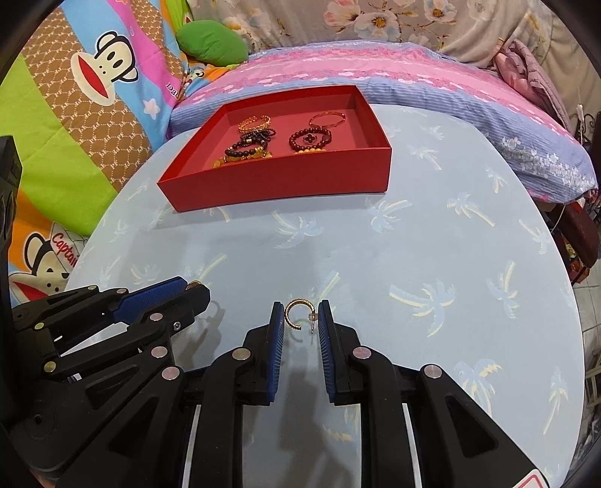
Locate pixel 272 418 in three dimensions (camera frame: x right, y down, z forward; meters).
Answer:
(-0.018, 0.106, 0.121)

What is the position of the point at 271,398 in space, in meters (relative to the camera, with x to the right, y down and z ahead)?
(-0.010, 0.048, 0.066)

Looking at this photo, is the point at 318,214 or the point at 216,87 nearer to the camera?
the point at 318,214

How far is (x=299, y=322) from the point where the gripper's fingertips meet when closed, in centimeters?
3.1

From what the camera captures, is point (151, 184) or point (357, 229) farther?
point (151, 184)

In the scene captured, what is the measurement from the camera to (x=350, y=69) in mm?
448

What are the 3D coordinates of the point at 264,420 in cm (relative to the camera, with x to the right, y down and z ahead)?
(-2.4, 10.9, 12.0)

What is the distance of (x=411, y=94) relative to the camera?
0.35 meters

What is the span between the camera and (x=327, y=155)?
0.601 feet

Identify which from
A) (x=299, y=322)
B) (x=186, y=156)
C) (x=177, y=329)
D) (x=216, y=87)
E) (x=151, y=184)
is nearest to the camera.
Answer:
(x=177, y=329)

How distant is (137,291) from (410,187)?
25.0 centimetres

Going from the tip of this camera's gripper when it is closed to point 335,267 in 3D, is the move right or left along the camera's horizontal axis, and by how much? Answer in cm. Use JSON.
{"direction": "right", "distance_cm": 2.5}

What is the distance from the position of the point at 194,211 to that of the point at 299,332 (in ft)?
0.61

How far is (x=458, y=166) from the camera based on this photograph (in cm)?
22.5

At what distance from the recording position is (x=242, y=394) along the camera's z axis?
0.212 feet

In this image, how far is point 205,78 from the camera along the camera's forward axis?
581mm

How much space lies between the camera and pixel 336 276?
0.17 meters

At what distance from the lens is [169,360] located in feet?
0.24

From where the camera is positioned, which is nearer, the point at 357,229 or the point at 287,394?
the point at 287,394

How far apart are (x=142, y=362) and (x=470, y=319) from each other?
194mm

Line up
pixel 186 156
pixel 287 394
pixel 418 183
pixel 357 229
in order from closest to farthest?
pixel 287 394 < pixel 357 229 < pixel 418 183 < pixel 186 156

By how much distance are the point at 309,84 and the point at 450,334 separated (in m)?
0.48

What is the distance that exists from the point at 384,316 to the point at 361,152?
0.431ft

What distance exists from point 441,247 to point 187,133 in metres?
0.52

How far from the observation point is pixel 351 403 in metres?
0.07

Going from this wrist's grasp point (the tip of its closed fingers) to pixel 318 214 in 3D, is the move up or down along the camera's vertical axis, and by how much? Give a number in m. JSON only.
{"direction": "up", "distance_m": 0.072}

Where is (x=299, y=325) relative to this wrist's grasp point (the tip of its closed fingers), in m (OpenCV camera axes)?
(-0.002, 0.014, 0.027)
